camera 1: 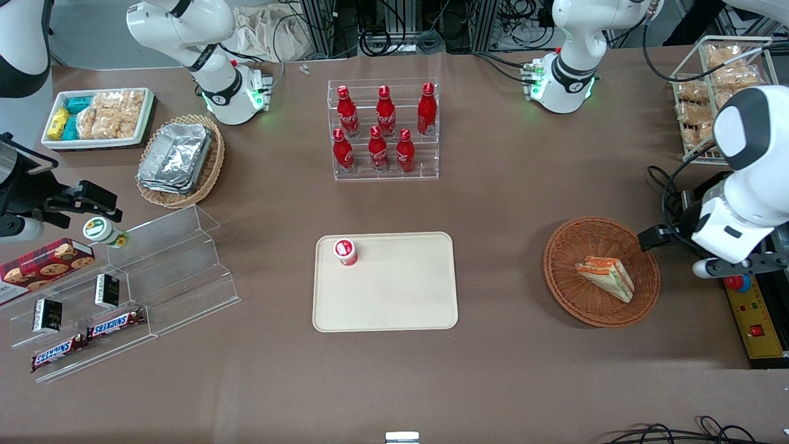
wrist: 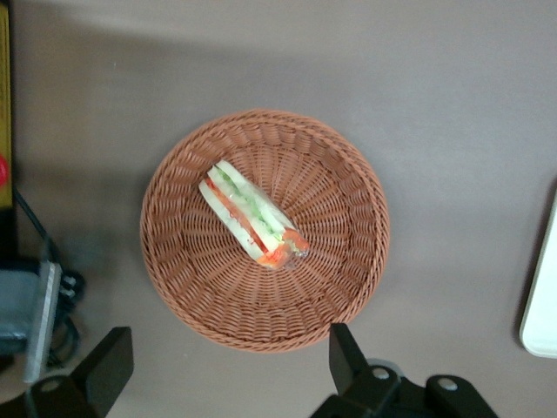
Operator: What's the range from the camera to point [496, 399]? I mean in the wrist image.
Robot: Maybe 498 millimeters.
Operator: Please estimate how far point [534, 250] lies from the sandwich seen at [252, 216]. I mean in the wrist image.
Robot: That's roughly 394 millimeters.
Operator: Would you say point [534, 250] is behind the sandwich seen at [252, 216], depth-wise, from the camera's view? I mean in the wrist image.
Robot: Yes.
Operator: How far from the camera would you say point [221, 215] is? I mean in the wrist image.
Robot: The camera is 374 millimeters from point [221, 215].
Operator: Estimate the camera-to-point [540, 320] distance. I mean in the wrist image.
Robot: That's 472 millimeters.
